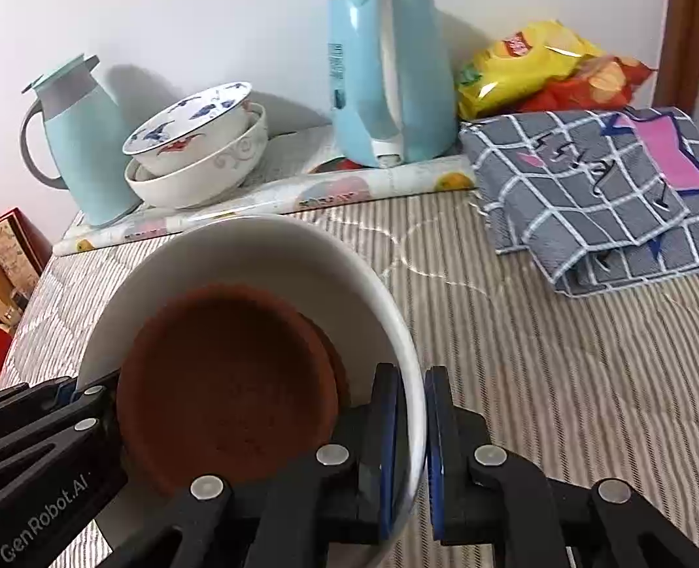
Q1. how far between the surface at (648, 284) and the surface at (240, 149)
(Unit: cm) Answer in a sentence.
A1. From the surface at (648, 284) to the surface at (240, 149) it is 42.8 centimetres.

Q2. I'm wondering how far the surface at (499, 259) is from the surface at (311, 468). (Unit: cm) Answer in a sentence.
A2. The estimated distance from the surface at (499, 259) to the surface at (311, 468) is 29.4 centimetres.

Q3. What's farther from the viewpoint: the surface at (654, 450) or the surface at (664, 8)? Answer in a sentence.
A3. Of the surface at (654, 450) and the surface at (664, 8), the more distant from the viewpoint is the surface at (664, 8).

Q4. Is the surface at (609, 142) located more distant from the camera compared to the surface at (240, 149)?
A4. No

